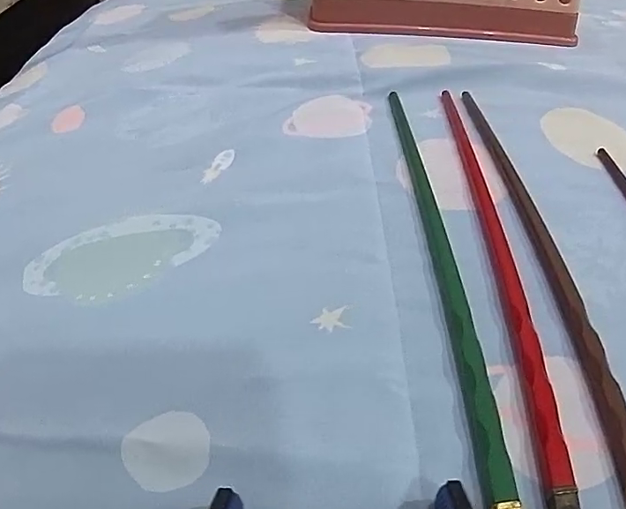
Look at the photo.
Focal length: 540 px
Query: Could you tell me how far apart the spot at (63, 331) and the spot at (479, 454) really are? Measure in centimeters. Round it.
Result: 13
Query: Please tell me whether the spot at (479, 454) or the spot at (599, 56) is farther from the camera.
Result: spot at (599, 56)
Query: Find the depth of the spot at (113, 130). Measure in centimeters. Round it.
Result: 26
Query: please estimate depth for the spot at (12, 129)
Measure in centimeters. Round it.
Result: 28
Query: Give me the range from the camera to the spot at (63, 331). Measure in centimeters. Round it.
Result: 16
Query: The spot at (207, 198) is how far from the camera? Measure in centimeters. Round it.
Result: 21
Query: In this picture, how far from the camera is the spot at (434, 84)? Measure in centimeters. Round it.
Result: 27
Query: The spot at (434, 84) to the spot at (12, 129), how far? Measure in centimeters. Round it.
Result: 23
